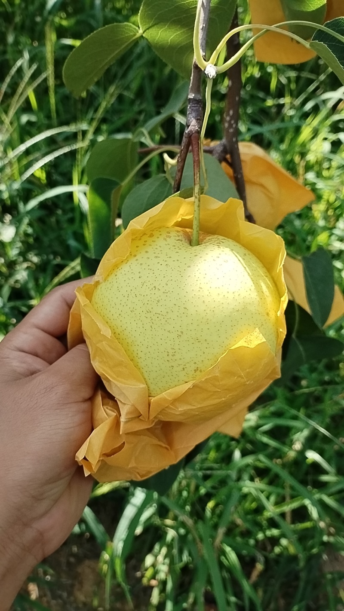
How wide is the yellow pear seen at column 185, row 304 from the gripper's point of view, in cm? Just the number.
8.6
Do you know how wide the yellow paper fruit bag seen at column 195, row 401 is, in cm? Just the number.
10.9
Figure out the length of the pear stem seen at column 195, row 187. Measure in cm. Just the number.
5.5
